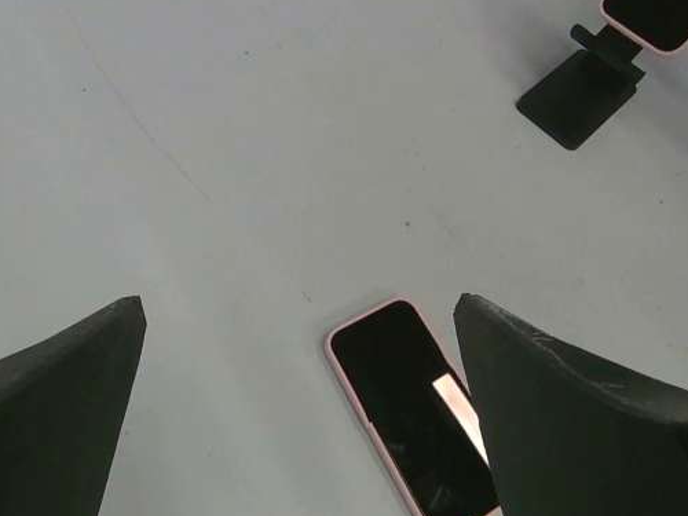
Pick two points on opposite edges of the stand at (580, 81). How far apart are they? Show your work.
Physical size ≈ 6.9 cm
Endpoints: (559, 66), (618, 109)
Apparent size = √((618 - 559)² + (109 - 66)²) = 73 px
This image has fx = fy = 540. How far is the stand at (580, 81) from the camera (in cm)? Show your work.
Depth = focal length × physical size / apparent size = 540 × 6.9 / 73 = 51.0 cm
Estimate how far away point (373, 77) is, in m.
0.51
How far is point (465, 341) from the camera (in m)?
0.14
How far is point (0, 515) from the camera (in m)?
0.08
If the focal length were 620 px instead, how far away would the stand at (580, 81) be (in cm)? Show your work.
Depth = focal length × physical size / apparent size = 620 × 6.9 / 73 = 58.6 cm
